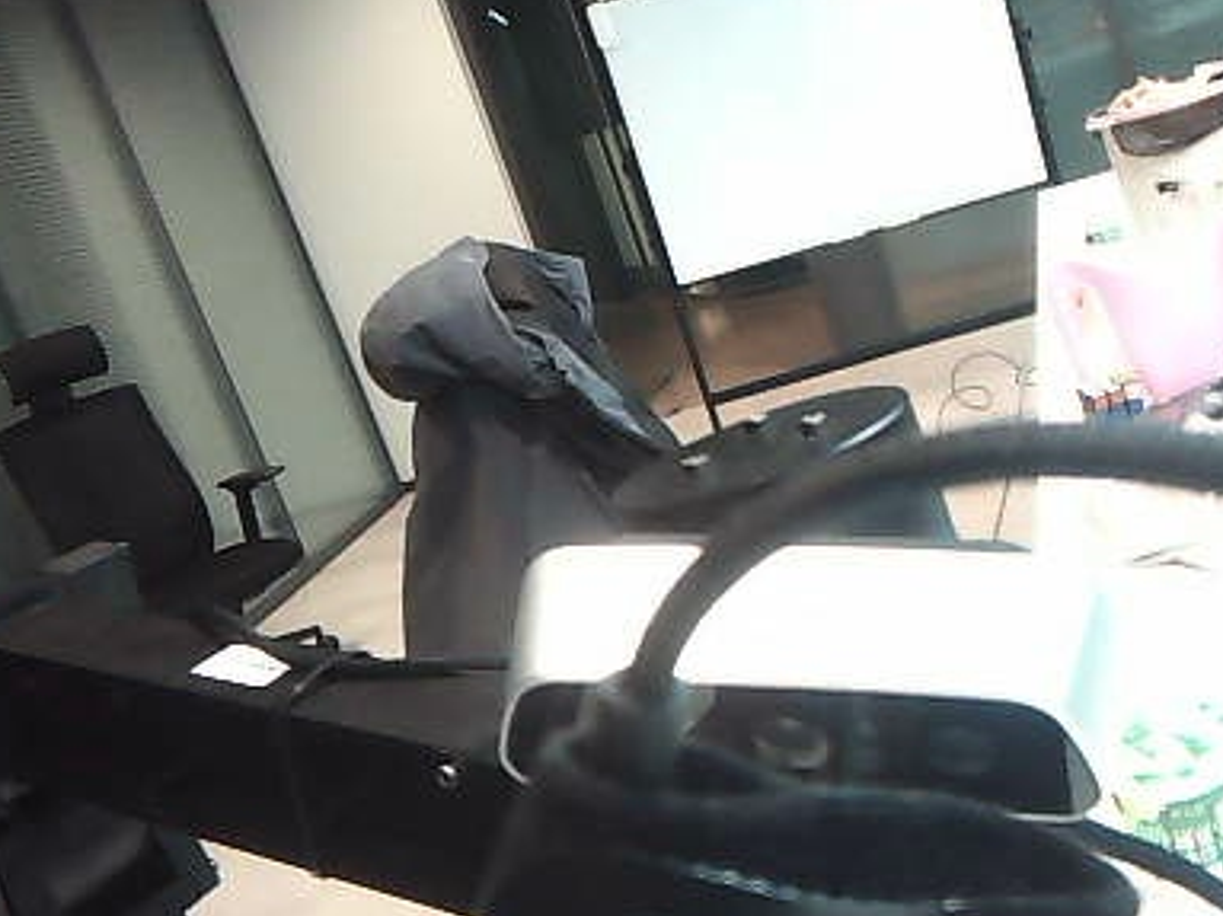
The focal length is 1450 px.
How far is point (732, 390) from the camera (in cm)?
547.3
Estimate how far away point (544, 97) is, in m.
5.710
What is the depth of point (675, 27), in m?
4.405
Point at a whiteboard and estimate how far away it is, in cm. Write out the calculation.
Pixel: (822, 87)
Edges: (638, 154), (1010, 30)
Span in pixels = √((1010 − 638)² + (154 − 30)²) = 392 px
True span ≈ 118.2 cm
Depth = focal length × true span / span in pixels = 1450 × 118.2 / 392 = 437.2 cm
